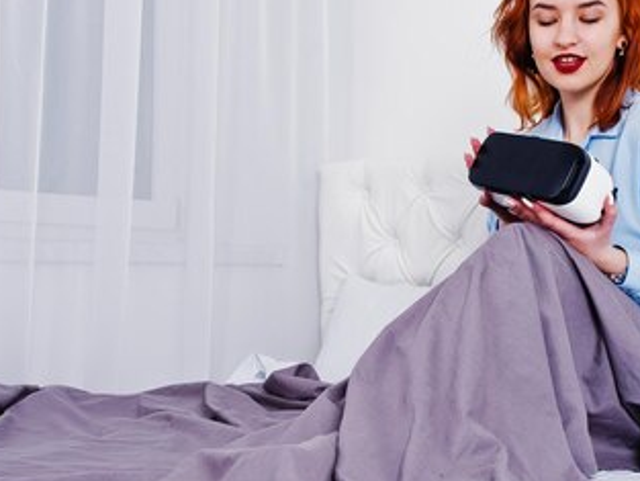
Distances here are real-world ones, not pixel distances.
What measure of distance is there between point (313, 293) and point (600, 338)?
1.34 meters

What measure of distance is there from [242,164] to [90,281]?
49cm

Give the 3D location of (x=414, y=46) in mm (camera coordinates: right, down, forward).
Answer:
(224, -460, 2722)

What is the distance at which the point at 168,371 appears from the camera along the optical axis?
2.28 meters

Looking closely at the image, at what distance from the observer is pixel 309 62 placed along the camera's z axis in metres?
2.66

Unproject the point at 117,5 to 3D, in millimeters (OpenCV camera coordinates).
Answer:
(-376, -437, 2176)

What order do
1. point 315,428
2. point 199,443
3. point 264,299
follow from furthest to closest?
point 264,299, point 199,443, point 315,428

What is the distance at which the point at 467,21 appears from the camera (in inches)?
103

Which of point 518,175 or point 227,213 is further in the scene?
point 227,213

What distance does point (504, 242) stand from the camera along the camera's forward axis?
51.6 inches

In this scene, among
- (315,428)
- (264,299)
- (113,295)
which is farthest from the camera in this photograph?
(264,299)

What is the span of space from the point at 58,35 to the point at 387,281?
844mm

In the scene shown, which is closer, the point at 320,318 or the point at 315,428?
the point at 315,428

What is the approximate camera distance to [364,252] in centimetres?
252

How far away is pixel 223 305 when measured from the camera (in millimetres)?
2437

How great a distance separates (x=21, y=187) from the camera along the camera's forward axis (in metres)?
2.05

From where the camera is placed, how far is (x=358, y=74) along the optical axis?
9.29 ft

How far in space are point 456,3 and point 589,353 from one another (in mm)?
1473

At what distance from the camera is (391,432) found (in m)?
1.14

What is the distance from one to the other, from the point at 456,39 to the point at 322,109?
349mm

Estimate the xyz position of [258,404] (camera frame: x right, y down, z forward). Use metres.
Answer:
(-0.09, 0.25, 1.74)

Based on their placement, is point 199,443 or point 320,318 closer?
point 199,443

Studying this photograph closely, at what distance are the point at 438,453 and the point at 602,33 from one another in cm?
96
